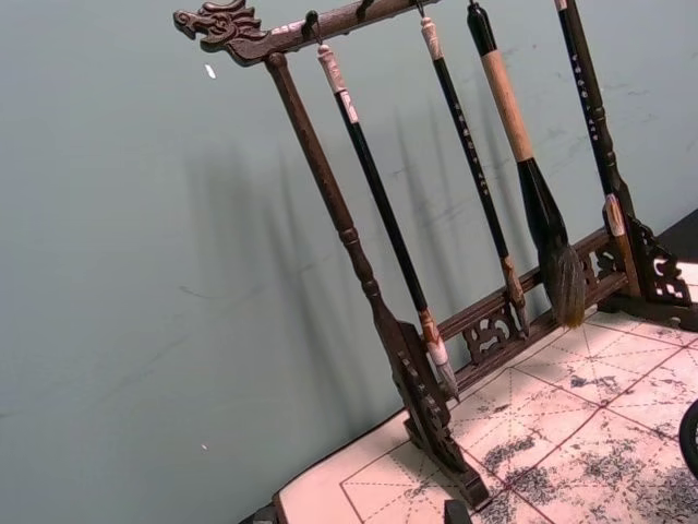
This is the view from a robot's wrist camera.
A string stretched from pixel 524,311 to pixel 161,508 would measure 38 cm.
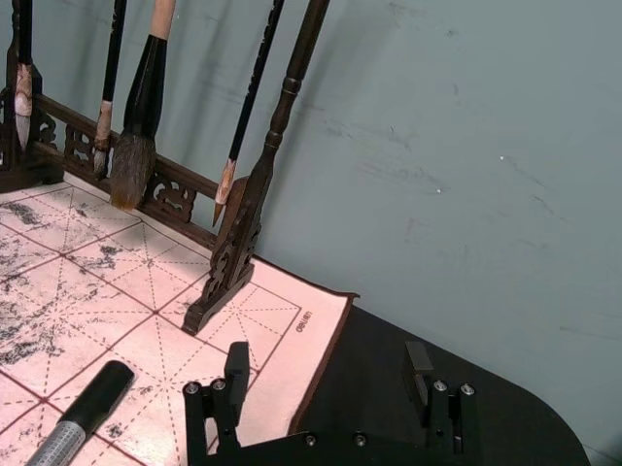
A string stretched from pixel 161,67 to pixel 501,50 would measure 28 cm.
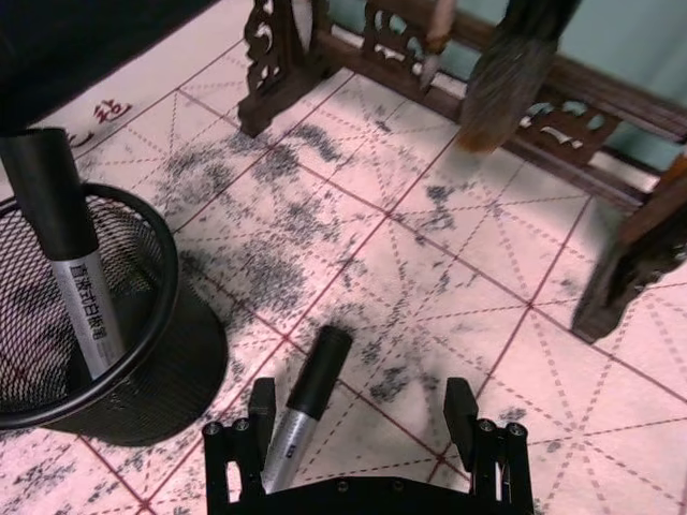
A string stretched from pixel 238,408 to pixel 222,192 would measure 14 cm.
